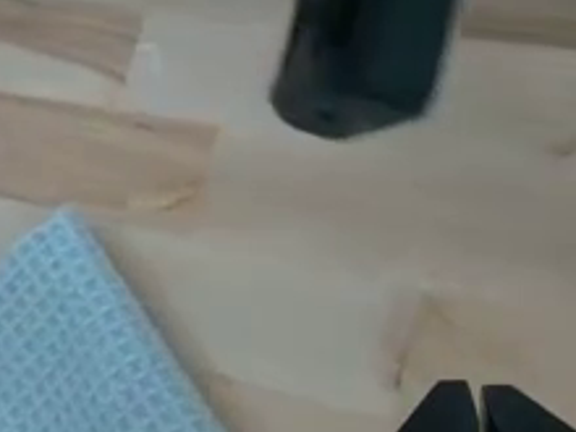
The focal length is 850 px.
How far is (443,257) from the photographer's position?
27.1cm

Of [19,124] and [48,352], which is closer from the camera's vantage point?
[48,352]

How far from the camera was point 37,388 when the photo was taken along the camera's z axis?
30.9cm

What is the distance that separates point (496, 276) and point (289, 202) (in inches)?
3.10

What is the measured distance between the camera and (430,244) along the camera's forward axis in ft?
0.898

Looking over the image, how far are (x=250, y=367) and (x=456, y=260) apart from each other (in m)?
0.079

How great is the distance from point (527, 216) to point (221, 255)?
0.359 feet

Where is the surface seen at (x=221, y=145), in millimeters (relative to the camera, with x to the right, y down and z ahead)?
(-23, -25, 320)

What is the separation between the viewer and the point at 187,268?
31.3 cm

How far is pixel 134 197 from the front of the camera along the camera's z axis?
332mm

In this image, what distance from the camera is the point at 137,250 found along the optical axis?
0.325 m

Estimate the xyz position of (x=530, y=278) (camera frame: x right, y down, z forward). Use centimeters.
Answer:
(7.5, 1.9, 25.6)

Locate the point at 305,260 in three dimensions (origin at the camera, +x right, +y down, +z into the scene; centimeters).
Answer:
(0.7, 1.5, 29.3)

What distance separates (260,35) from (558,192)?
0.129 meters

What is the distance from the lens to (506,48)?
0.918ft

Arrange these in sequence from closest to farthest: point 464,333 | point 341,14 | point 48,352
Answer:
point 341,14, point 464,333, point 48,352

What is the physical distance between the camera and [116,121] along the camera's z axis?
34.5cm

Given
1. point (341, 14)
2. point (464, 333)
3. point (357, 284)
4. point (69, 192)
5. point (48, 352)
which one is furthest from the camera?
point (69, 192)

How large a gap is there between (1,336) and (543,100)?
207 millimetres

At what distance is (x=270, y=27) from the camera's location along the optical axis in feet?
1.065

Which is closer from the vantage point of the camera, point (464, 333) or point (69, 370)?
point (464, 333)

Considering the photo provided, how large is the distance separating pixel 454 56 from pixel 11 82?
190 millimetres

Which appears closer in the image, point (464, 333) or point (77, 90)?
point (464, 333)
